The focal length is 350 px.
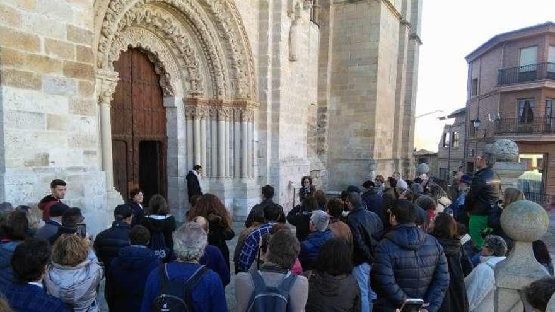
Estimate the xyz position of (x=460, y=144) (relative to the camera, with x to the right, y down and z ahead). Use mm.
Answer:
(14733, -913, 28031)

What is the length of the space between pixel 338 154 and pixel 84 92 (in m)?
10.3

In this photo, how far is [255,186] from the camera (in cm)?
882

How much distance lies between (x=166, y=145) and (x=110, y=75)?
2.64 metres

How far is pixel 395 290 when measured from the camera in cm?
247

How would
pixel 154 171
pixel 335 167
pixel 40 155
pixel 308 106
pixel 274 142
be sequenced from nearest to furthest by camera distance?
1. pixel 40 155
2. pixel 154 171
3. pixel 274 142
4. pixel 308 106
5. pixel 335 167

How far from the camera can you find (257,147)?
916cm

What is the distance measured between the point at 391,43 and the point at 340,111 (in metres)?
3.73

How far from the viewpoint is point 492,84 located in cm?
2303

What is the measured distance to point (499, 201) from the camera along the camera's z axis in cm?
507

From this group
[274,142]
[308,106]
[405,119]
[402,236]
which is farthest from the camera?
[405,119]

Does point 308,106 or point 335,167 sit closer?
point 308,106

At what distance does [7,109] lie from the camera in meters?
3.87

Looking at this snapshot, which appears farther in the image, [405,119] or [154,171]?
[405,119]

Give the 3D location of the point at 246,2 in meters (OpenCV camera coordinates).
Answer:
(-0.77, -3.77, 8.55)

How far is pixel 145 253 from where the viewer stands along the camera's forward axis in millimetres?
2447

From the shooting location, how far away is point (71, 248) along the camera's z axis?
2121 millimetres

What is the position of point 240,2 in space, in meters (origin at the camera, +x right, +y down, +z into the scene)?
(-0.88, -3.66, 8.32)

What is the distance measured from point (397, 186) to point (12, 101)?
596 centimetres

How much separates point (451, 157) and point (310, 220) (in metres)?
29.7

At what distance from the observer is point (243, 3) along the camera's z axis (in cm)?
842

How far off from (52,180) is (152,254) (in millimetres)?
2613

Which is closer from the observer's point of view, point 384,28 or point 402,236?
point 402,236
